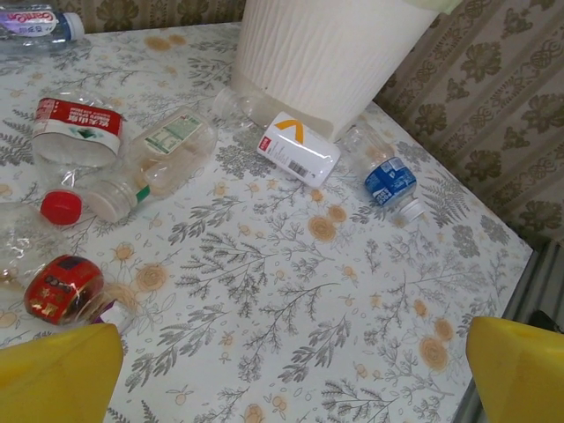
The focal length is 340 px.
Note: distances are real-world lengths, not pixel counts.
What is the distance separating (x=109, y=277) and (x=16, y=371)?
28.1 centimetres

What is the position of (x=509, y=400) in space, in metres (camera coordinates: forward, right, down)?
(0.076, 0.051, 0.042)

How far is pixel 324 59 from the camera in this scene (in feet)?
1.37

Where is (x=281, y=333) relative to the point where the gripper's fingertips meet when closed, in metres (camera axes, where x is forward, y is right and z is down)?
(0.263, -0.005, 0.092)

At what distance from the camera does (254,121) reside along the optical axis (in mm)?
510

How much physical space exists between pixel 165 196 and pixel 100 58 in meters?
0.26

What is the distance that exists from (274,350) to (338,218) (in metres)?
0.21

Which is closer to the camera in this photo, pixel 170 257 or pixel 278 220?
pixel 170 257

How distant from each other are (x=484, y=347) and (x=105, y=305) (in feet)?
0.90

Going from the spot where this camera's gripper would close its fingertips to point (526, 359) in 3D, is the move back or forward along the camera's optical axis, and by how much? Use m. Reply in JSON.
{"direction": "back", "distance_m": 0.023}

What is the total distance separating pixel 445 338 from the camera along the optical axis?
42.9 centimetres

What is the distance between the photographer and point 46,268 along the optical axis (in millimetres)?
262

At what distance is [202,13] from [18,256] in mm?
536

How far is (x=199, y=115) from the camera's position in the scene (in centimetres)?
41.4

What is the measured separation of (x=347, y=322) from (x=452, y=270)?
212 millimetres

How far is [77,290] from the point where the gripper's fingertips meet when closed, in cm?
23.7

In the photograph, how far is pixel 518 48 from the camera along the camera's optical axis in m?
0.57

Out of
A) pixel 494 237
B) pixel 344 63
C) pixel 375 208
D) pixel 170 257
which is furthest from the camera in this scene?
pixel 494 237

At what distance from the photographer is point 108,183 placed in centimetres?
32.9

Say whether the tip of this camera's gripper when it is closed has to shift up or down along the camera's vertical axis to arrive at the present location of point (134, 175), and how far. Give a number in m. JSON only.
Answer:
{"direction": "up", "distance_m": 0.071}

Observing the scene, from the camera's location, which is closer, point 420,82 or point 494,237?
point 494,237

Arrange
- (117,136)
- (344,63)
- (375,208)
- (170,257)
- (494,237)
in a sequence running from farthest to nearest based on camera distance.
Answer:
(494,237) > (375,208) > (344,63) > (117,136) > (170,257)

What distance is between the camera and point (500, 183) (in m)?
0.68

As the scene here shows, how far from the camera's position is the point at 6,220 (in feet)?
1.01

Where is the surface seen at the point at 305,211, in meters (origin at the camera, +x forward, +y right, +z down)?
(0.466, 0.027, 0.000)

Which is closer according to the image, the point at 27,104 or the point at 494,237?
the point at 27,104

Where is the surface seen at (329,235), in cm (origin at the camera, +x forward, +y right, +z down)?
(45.7, 5.9, 3.1)
